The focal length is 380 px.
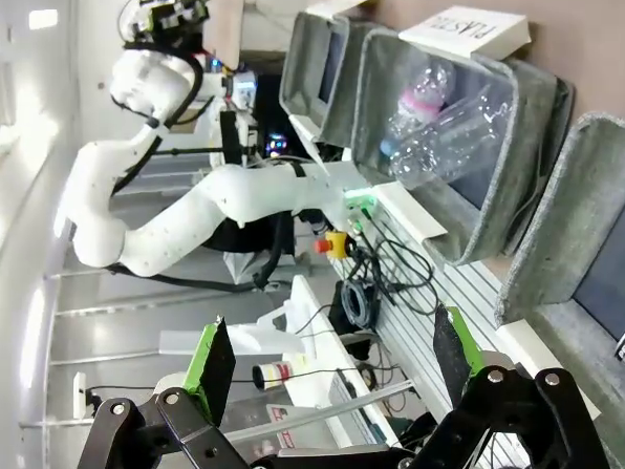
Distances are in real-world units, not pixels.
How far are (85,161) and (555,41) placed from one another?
2.890 ft

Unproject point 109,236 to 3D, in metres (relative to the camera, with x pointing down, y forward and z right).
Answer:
(0.004, 0.752, -0.440)

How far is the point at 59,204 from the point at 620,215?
4.611 m

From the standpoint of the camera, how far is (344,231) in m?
1.011

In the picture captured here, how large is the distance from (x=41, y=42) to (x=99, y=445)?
14.379 ft

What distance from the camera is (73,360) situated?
2.613 m

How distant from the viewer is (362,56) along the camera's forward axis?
1.654 ft

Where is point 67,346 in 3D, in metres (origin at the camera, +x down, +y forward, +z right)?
(0.944, 2.675, -2.066)

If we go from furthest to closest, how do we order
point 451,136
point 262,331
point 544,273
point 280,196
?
point 262,331, point 280,196, point 451,136, point 544,273

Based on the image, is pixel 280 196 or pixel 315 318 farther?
pixel 315 318

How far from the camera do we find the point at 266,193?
83.0cm

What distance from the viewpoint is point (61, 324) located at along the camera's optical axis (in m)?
2.798

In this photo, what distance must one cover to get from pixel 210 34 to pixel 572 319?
212.3 centimetres

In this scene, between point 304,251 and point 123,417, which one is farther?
point 304,251

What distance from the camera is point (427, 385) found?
2.673 feet

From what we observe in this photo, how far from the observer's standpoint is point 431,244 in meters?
0.434

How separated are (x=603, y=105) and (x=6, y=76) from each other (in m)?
3.439

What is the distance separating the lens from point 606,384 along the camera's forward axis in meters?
0.268

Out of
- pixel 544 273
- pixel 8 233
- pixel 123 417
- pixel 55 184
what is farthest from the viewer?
pixel 55 184

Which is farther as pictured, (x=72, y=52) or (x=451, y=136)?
(x=72, y=52)

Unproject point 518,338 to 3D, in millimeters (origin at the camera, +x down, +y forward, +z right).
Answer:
(96, 309, 189)

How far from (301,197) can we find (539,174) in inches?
23.37

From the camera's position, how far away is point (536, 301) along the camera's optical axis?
34.9 centimetres
